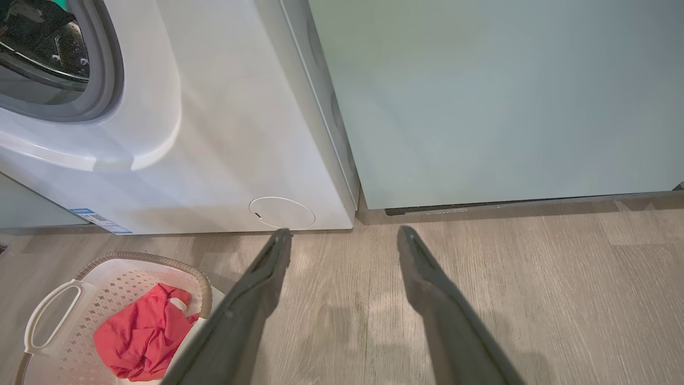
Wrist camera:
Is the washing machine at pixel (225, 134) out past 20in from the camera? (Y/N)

N

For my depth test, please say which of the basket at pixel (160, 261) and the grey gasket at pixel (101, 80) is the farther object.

The basket

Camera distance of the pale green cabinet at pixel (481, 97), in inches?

9in

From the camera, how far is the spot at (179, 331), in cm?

44cm

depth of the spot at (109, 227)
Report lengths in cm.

59cm

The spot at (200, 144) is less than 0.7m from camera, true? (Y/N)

Y

